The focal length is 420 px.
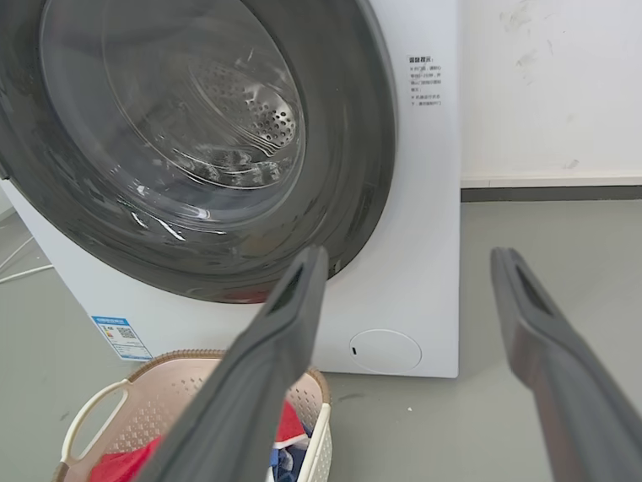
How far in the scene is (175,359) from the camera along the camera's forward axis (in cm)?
63.9

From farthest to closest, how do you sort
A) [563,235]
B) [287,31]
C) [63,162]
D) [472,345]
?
[563,235], [472,345], [63,162], [287,31]

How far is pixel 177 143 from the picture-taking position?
559mm

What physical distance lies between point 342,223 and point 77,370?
698mm

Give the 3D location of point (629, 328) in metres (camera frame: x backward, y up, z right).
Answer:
(-0.665, -0.162, 0.556)

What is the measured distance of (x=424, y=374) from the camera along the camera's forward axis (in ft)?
2.122

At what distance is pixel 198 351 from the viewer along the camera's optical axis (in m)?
0.636

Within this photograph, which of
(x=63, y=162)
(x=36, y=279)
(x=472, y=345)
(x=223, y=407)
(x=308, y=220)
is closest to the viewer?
(x=223, y=407)

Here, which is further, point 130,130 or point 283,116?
point 130,130

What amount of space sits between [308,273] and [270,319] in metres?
0.015

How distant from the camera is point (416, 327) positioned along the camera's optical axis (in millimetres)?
585

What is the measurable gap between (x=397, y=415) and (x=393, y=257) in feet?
0.942

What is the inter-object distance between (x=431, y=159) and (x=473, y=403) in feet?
1.380

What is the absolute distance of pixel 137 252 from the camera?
0.584 metres

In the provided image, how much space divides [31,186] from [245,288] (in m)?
0.279

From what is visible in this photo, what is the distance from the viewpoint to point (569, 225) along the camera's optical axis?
93.0 centimetres

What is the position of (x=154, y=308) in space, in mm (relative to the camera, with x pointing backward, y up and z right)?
(-702, -104, -253)

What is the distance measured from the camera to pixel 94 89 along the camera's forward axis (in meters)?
0.527

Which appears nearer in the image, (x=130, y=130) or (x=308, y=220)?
(x=308, y=220)

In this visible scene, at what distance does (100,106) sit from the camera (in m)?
0.542

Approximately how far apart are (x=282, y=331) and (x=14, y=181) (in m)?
0.599

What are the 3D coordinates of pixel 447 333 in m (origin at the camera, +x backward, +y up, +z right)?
(-0.578, -0.134, 0.180)
